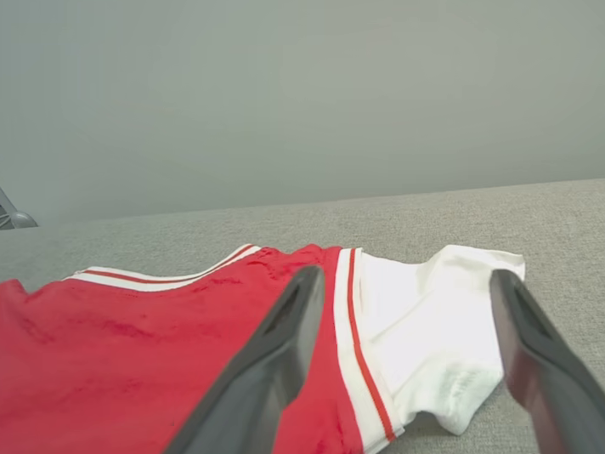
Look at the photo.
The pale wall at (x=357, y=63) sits 0.532 m from the camera.
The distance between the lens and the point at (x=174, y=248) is 0.386 m.
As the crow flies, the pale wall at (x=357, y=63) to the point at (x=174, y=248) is 0.323 m.
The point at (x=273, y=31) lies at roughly 0.542 m from the camera.
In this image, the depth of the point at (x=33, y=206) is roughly 0.860 m.
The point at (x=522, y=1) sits 0.433 m from the camera.
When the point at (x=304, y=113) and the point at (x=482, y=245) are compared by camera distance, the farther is the point at (x=304, y=113).
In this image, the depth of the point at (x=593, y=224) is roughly 0.285 m.
